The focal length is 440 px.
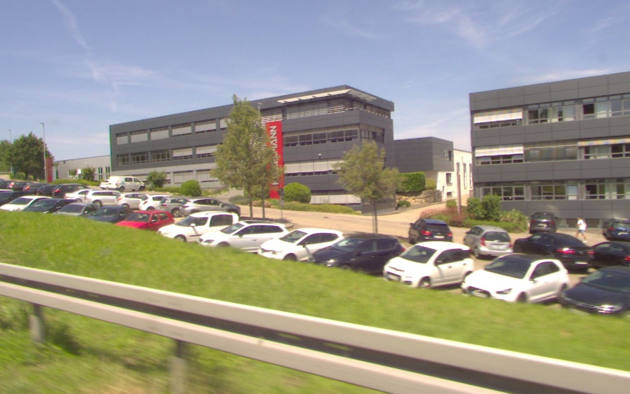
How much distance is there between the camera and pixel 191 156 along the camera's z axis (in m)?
71.0

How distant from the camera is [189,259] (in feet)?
36.4

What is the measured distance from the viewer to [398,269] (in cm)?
1497

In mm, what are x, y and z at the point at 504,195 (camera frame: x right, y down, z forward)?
(18746, -149, 42615)

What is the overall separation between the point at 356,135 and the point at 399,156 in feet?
94.5

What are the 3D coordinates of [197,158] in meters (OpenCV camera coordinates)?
(-17.52, -5.60, 65.20)

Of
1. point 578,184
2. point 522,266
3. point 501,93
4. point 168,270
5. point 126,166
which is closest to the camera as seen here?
point 168,270

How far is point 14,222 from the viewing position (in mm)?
15613

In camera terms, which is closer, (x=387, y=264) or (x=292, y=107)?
(x=387, y=264)

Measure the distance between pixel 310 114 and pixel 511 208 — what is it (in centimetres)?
2653

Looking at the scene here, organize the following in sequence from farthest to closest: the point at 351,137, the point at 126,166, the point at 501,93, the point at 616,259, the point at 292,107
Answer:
the point at 126,166 > the point at 292,107 > the point at 351,137 > the point at 501,93 > the point at 616,259

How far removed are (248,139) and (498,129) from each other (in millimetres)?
23609

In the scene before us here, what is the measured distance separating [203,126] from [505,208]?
142 feet

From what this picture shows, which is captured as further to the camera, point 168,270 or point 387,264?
point 387,264

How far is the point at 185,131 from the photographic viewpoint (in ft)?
217

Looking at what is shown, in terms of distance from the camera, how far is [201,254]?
12.1 meters

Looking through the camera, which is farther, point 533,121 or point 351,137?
point 351,137

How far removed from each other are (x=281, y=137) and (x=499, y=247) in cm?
3488

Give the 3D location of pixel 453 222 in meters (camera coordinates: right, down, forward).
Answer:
(11.31, 1.94, 35.28)

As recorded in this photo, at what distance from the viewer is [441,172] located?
76.0 m

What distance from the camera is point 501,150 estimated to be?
39493 mm

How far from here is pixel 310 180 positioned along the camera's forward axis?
50667mm

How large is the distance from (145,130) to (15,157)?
27.2 meters
